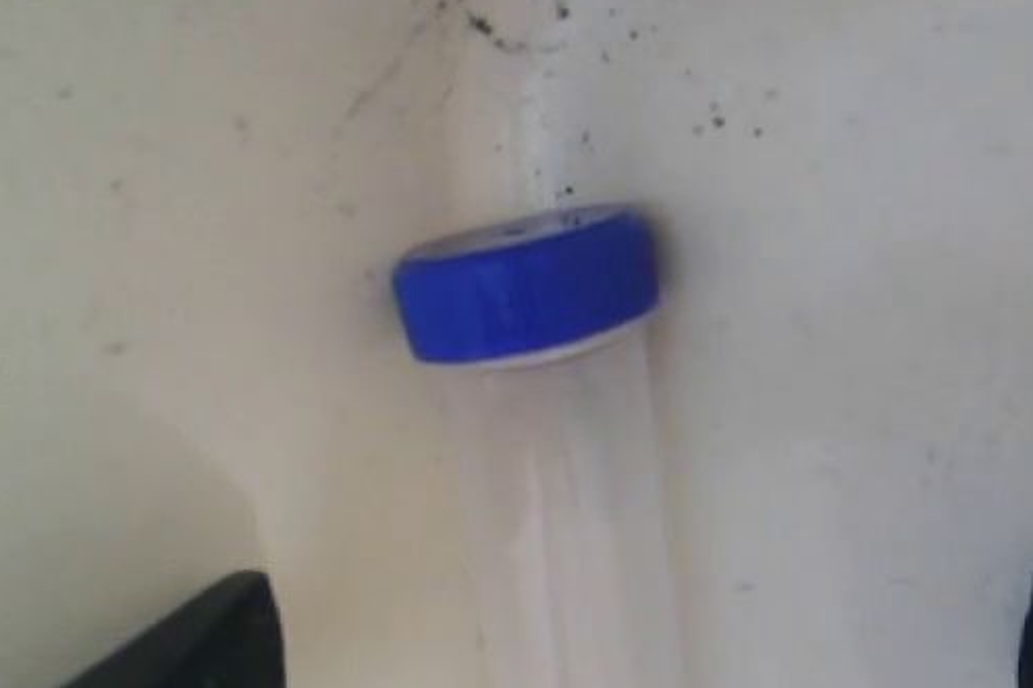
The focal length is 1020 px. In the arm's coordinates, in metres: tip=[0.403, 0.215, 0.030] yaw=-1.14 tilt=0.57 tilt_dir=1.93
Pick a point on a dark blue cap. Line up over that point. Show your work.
Dark blue cap: pixel (537, 283)
Spot straight below the gripper: (716, 578)
Offset right in the image ≈ -0.010 m
Offset up in the image ≈ 0.043 m
Image right, in the arm's axes = (cos(yaw), sin(yaw)) = (cos(-1.14), sin(-1.14)) = (0.418, -0.909)
Image up, in the arm's axes = (-sin(yaw), cos(yaw)) = (0.909, 0.418)
Move = offset right · image right + offset up · image up = -0.010 · (0.418, -0.909) + 0.043 · (0.909, 0.418) = (0.035, 0.027) m
Goal = tip + move = (0.403, 0.215) + (0.035, 0.027) = (0.438, 0.242) m
Distance to move = √(0.035² + 0.027²) = 0.044 m
Lined up already (within 0.02 m)? 0.044 ≥ 0.02, so no
